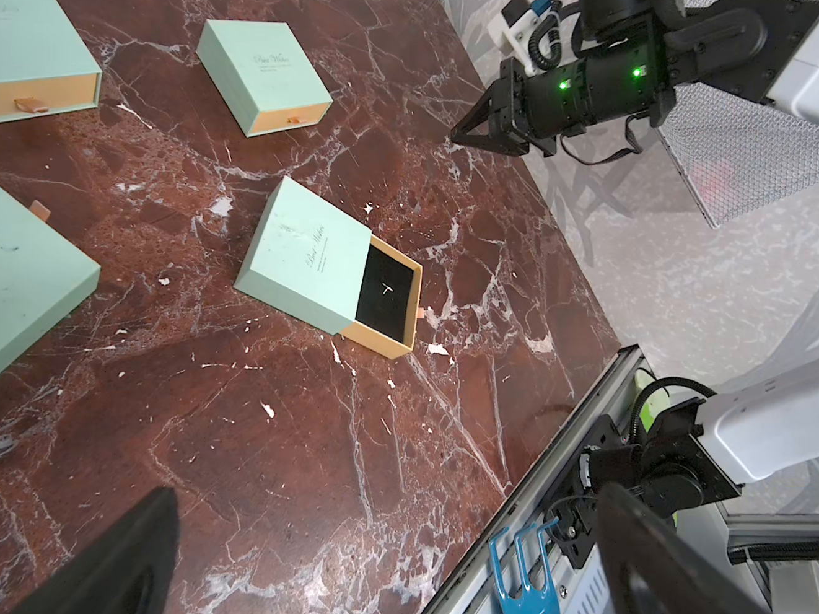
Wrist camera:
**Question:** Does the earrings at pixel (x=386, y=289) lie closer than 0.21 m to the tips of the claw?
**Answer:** no

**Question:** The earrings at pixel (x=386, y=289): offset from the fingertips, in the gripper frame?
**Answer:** right by 0.001 m, down by 0.101 m, forward by 0.279 m

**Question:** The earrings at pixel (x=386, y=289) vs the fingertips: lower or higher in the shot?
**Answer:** higher

